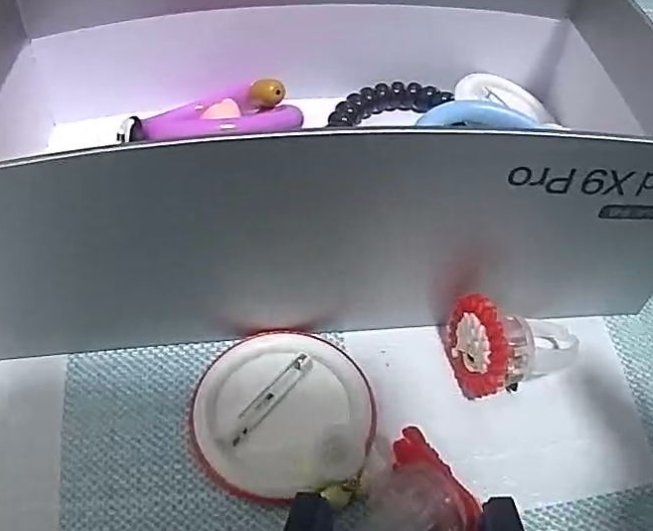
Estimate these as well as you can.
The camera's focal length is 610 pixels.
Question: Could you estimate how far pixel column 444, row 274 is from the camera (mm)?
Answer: 136

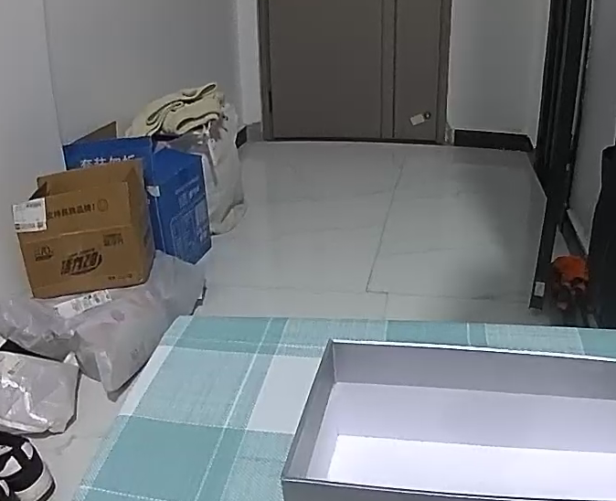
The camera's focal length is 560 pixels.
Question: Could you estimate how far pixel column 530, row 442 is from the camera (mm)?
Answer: 274

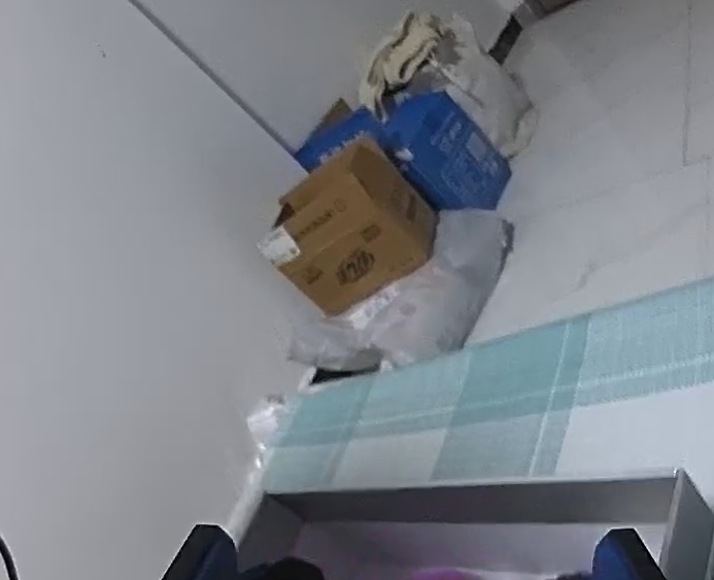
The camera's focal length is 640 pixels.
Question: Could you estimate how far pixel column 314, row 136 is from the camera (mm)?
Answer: 1428

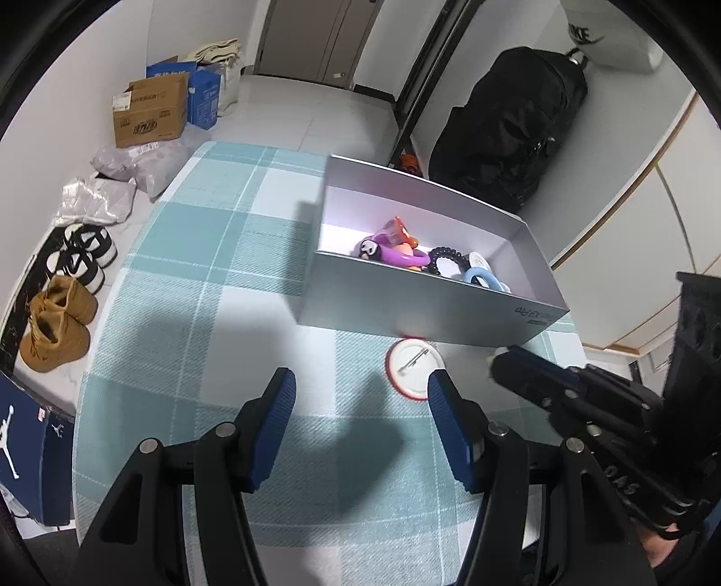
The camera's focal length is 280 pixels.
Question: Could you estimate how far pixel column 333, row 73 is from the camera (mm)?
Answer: 1690

